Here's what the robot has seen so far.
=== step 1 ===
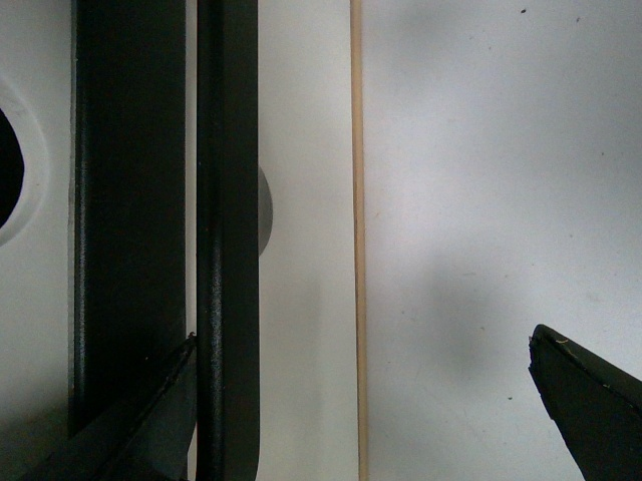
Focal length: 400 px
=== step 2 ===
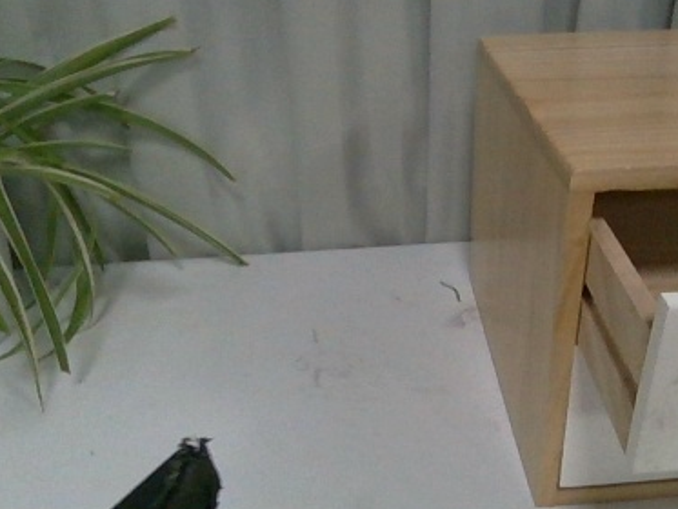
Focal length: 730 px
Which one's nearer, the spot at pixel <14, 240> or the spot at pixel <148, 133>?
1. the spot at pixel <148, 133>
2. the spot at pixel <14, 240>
2

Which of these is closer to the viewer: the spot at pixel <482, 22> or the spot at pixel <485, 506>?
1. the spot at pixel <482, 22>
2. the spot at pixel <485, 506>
2

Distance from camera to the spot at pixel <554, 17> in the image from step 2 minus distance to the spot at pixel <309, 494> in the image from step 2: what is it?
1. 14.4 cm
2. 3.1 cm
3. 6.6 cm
1

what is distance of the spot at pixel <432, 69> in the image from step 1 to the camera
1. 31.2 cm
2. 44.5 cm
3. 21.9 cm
3

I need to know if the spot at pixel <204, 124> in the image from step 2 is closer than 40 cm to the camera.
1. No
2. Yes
1

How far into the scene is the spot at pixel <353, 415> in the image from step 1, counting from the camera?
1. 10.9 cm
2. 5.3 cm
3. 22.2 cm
3

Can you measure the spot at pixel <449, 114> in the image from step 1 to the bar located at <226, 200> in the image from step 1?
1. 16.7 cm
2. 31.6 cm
1

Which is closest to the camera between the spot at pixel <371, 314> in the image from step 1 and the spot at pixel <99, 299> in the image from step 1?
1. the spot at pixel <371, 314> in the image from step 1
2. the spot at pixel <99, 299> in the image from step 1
2

